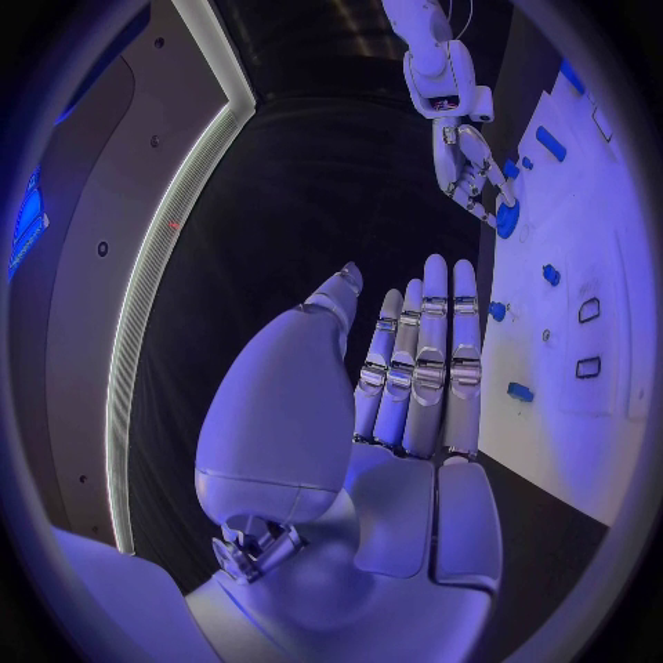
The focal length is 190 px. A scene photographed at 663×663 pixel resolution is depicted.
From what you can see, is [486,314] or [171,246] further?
[171,246]

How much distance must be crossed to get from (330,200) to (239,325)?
1.806ft

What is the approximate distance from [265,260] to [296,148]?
57.6 cm

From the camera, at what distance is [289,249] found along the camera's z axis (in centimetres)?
70.3

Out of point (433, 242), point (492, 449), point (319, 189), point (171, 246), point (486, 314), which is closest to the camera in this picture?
point (492, 449)

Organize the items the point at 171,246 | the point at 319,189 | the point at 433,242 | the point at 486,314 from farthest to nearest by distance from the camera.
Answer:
the point at 171,246, the point at 319,189, the point at 433,242, the point at 486,314

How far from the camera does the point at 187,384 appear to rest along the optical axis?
73.4 cm

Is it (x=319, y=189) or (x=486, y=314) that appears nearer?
(x=486, y=314)

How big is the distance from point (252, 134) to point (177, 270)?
0.927 meters

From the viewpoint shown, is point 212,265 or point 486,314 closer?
point 486,314

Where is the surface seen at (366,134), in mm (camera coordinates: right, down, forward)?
(159, -792, 732)

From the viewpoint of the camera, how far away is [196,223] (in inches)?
37.07

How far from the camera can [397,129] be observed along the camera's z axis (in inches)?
27.73

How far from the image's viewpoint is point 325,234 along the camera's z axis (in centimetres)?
67.6

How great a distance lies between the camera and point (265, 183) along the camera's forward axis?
82.0cm

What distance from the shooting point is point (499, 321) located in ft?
0.664

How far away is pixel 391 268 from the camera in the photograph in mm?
596

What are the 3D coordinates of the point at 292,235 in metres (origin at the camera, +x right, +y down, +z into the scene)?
(-0.174, -0.314, 0.712)

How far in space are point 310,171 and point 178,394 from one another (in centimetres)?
109.5

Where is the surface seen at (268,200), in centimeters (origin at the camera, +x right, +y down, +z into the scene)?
(-31.9, -50.6, 78.7)

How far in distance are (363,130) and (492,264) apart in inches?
34.73

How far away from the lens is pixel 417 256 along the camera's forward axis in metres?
0.582

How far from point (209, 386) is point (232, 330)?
0.230 metres
